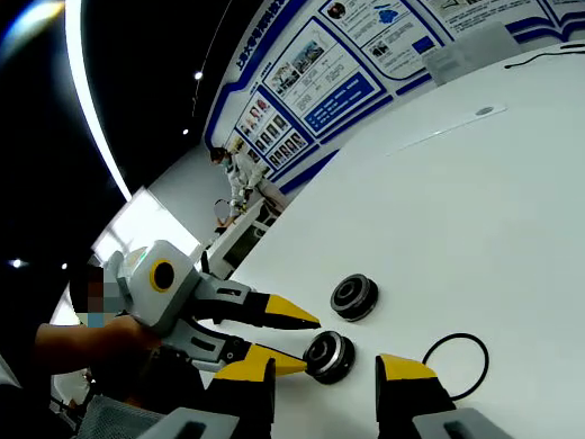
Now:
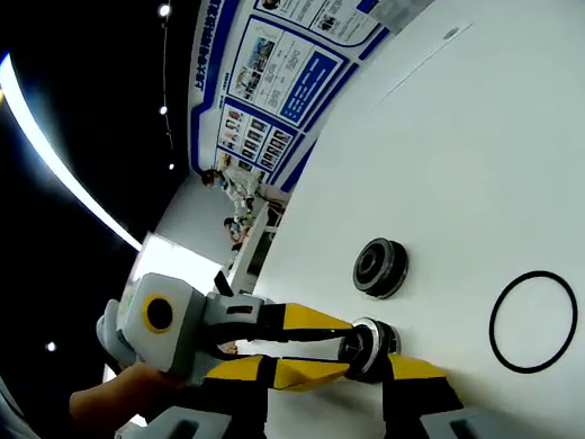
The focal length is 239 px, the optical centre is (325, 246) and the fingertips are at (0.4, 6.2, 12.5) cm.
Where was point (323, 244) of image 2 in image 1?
[309, 261]
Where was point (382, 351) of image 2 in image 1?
[340, 360]
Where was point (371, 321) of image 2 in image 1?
[337, 335]
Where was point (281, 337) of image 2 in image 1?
[258, 321]
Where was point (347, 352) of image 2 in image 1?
[311, 354]
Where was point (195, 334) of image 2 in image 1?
[183, 302]
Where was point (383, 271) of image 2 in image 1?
[356, 301]
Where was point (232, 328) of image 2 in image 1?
[217, 305]
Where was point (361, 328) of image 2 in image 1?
[328, 337]
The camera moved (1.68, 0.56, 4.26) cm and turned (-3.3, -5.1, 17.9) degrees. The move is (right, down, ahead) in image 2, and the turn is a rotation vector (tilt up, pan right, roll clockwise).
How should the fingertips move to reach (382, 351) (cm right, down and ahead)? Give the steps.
In image 1: (340, 360)
Lens distortion: too large to triangulate
Estimated depth ~ 12.4 cm
Right of the camera ~ 3.3 cm
Down from the camera ~ 6.0 cm
Offset = (right, down, depth) - fingertips = (3.3, 6.0, 12.4) - (0.4, 6.2, 12.5) = (2.9, -0.2, -0.1) cm
Between the fingers? maybe
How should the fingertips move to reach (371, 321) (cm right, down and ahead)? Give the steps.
In image 1: (337, 335)
Lens distortion: small
Corrected for the turn = (337, 335) rotated by (3.3, 5.1, -17.9) degrees = (382, 310)
Disparity in x = 382 - 371 = 11 px
Pixels from centre = 382 - 325 = 57 px
Depth = (focal length * move right - pixels from centre * move ahead) / disparity = (239 * 1.68 - 57 * 4.26) / 11 = (401.52 - 242.82) / 11 = 158.7 / 11 = 14.4 cm
Right of the camera ~ 3.0 cm
Down from the camera ~ 4.8 cm
Offset = (right, down, depth) - fingertips = (3.0, 4.8, 14.4) - (0.4, 6.2, 12.5) = (2.6, -1.4, 1.9) cm
Between the fingers? no
